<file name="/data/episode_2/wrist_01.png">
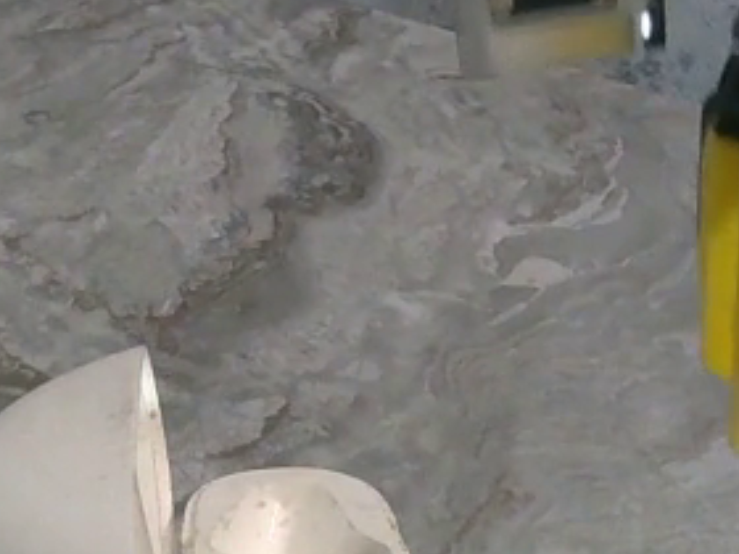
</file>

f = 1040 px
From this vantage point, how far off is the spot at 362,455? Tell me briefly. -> 33.9 centimetres or so.
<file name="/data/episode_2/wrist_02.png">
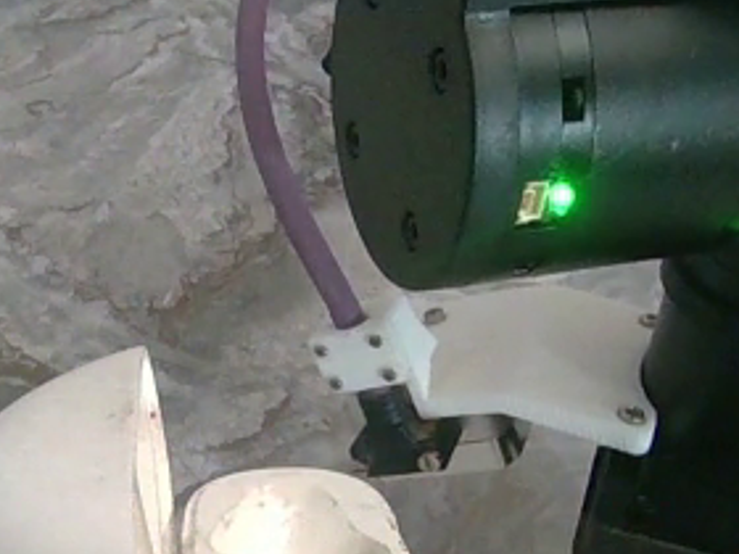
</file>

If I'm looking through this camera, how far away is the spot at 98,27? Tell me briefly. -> It's about 54.8 centimetres away.
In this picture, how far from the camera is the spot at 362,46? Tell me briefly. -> 17.0 centimetres.
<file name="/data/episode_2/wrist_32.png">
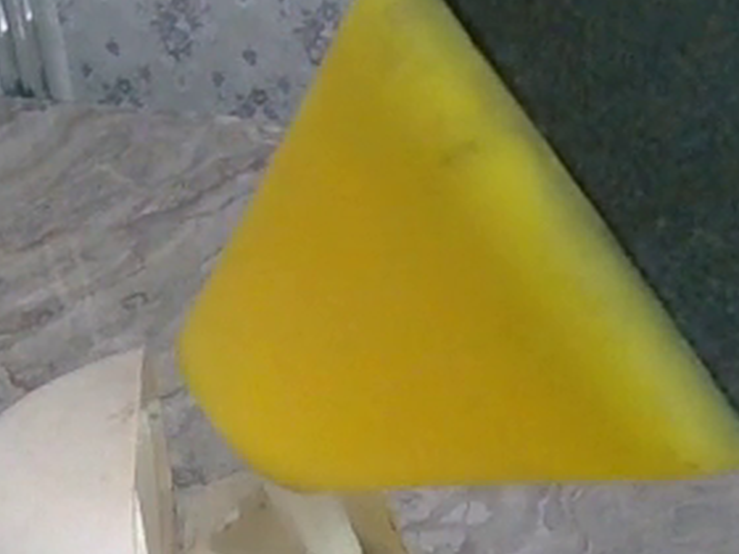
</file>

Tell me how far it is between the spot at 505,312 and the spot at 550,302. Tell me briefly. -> The distance is about 0.3 centimetres.
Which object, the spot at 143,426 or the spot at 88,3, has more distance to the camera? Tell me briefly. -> The spot at 88,3 is further away.
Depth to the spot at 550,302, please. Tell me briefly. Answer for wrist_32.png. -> The camera is 5.7 centimetres from the spot at 550,302.
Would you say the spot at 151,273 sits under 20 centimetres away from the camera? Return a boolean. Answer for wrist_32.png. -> False
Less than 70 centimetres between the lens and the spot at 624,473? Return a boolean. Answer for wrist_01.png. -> True
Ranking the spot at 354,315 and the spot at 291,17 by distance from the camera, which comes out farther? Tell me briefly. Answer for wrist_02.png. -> Farther: the spot at 291,17
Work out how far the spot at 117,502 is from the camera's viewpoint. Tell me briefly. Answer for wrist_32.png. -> The camera is 6.7 centimetres from the spot at 117,502.
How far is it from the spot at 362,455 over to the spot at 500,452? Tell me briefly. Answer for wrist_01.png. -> I'd say 4.9 centimetres.
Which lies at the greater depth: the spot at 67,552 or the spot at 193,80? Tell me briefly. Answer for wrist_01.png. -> That's the spot at 193,80.
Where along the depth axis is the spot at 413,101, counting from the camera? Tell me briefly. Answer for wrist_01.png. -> It's about 55.7 centimetres away.
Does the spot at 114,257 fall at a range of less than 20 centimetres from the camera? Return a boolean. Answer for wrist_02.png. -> False
